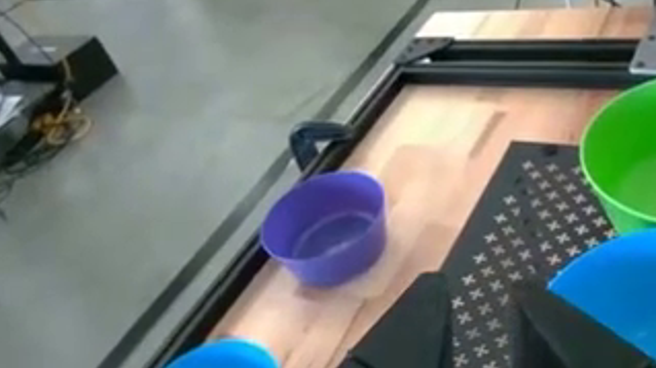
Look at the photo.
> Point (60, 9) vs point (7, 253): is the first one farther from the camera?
Yes.
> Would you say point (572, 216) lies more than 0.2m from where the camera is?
Yes.
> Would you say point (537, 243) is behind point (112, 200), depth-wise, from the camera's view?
No.
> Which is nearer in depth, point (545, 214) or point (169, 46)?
Point (545, 214).
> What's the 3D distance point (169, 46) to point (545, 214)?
3.50m.
